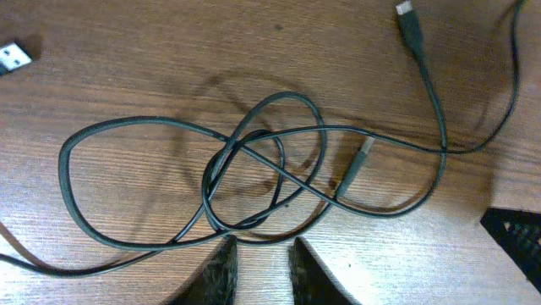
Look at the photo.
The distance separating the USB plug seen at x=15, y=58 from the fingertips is 6.9 in.
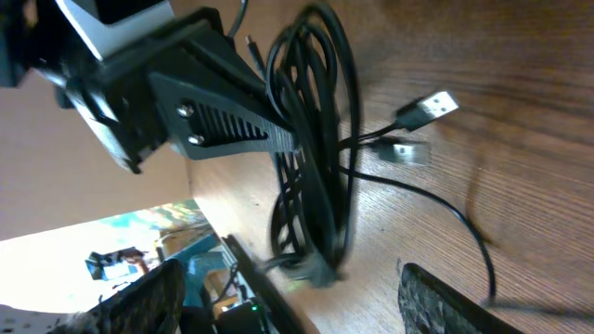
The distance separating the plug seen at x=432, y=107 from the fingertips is 5.5 in.
